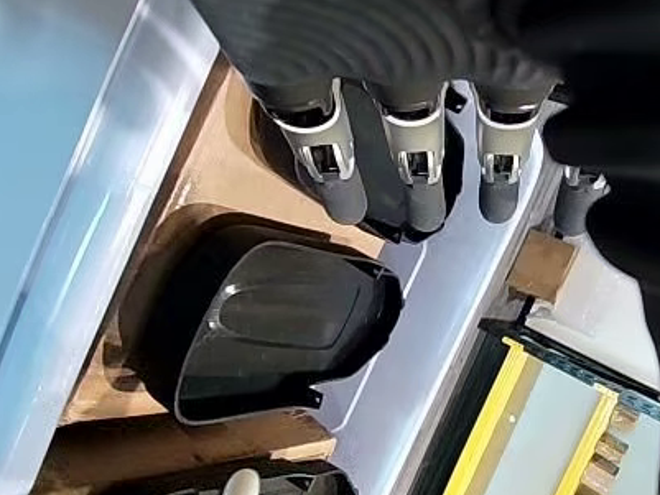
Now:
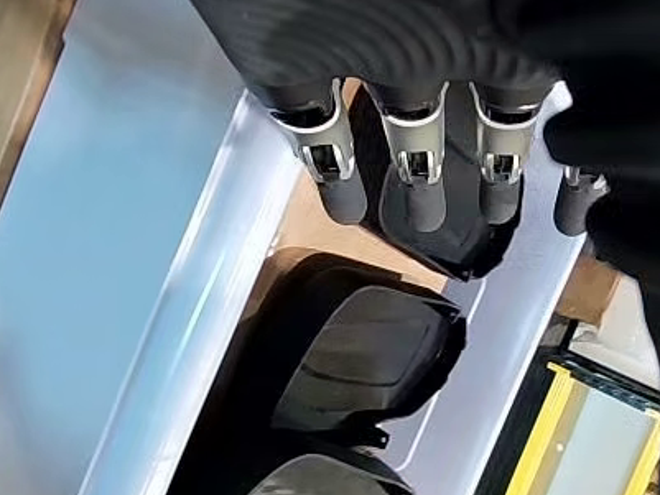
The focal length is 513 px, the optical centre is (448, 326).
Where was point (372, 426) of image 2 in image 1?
[306, 387]
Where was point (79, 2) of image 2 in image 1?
out of view
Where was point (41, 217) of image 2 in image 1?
out of view
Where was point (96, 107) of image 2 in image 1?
[2, 43]
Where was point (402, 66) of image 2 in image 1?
on the gripper
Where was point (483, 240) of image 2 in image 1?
hidden
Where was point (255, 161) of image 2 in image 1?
[141, 98]
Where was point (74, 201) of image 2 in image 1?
out of view
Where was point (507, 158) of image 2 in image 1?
on the gripper
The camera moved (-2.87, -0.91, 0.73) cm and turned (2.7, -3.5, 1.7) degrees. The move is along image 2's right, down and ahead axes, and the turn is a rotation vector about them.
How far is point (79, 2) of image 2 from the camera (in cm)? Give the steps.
In image 1: out of view, so can't triangulate
Depth by eye ≈ 30.9 cm
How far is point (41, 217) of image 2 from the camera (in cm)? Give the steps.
In image 1: out of view, so can't triangulate
Depth by eye ≈ 29.7 cm
